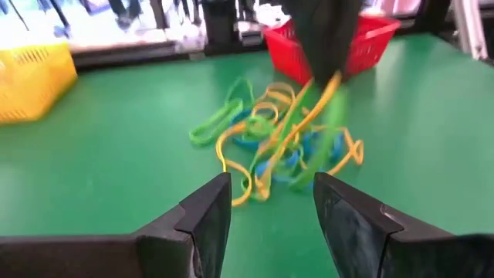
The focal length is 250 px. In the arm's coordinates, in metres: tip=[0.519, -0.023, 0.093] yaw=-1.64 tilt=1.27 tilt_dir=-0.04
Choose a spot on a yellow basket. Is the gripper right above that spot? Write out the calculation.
Yellow basket: at (38, 74)
Going straight down, the gripper lands at: (277, 274)
Offset right in the image ≈ -0.287 m
Offset up in the image ≈ 0.233 m
Image right, in the arm's axes = (cos(yaw), sin(yaw)) = (cos(-1.64), sin(-1.64)) = (-0.069, -0.998)
Image up, in the arm's axes = (-sin(yaw), cos(yaw)) = (0.998, -0.069)
Move = offset right × image right + offset up × image up = -0.287 × (-0.069, -0.998) + 0.233 × (0.998, -0.069) = (0.252, 0.270) m
Target = tip + move = (0.519, -0.023) + (0.252, 0.270) = (0.771, 0.247) m
Length of the move = √(0.252² + 0.270²) = 0.369 m
Lined up (within 0.02 m)? 0.369 ≥ 0.02, so no
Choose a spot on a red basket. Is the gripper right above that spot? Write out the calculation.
Red basket: at (289, 49)
Going straight down, the gripper lands at: (277, 274)
Offset right in the image ≈ 0.037 m
Offset up in the image ≈ 0.242 m
Image right, in the arm's axes = (cos(yaw), sin(yaw)) = (cos(-1.64), sin(-1.64)) = (-0.069, -0.998)
Image up, in the arm's axes = (-sin(yaw), cos(yaw)) = (0.998, -0.069)
Move = offset right × image right + offset up × image up = 0.037 × (-0.069, -0.998) + 0.242 × (0.998, -0.069) = (0.239, -0.054) m
Target = tip + move = (0.519, -0.023) + (0.239, -0.054) = (0.758, -0.077) m
Length of the move = √(0.239² + (-0.054)²) = 0.245 m
Lined up (within 0.02 m)? 0.245 ≥ 0.02, so no
